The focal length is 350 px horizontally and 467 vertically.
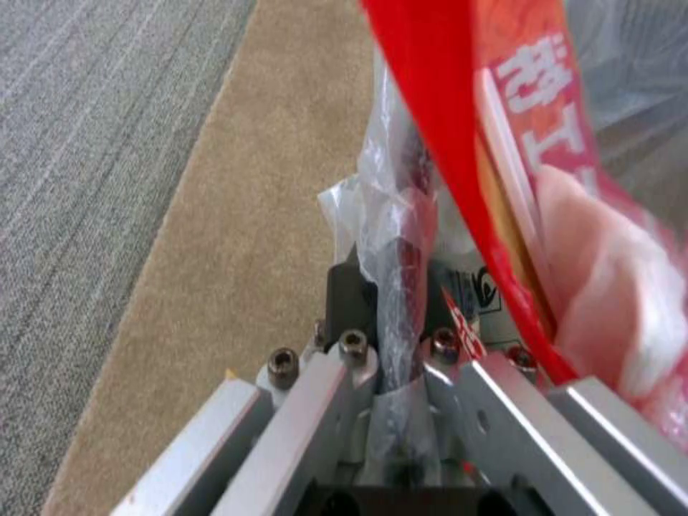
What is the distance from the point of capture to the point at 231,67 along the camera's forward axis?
2.131ft

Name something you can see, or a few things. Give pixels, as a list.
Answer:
- red wrapper (530, 179)

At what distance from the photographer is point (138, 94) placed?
1.901ft

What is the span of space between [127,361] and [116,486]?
0.328 feet

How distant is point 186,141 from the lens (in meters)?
0.558

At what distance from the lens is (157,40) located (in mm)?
645

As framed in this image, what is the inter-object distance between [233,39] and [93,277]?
1.431 feet

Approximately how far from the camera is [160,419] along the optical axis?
384 mm

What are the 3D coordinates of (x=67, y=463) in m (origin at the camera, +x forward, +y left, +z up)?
(0.351, 0.280, -0.154)

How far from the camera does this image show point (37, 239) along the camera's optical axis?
1.447 ft

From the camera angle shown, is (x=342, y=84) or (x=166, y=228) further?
(x=342, y=84)

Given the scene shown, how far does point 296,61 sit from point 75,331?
20.32 inches

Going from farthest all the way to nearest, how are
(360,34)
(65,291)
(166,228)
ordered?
(360,34)
(166,228)
(65,291)

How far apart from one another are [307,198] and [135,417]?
31.7cm

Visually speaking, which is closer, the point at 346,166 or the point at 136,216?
the point at 136,216

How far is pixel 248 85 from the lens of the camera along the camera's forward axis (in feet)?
2.091

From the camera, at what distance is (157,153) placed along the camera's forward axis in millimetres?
536

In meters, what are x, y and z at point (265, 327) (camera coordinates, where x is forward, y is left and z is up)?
(0.451, 0.100, -0.064)
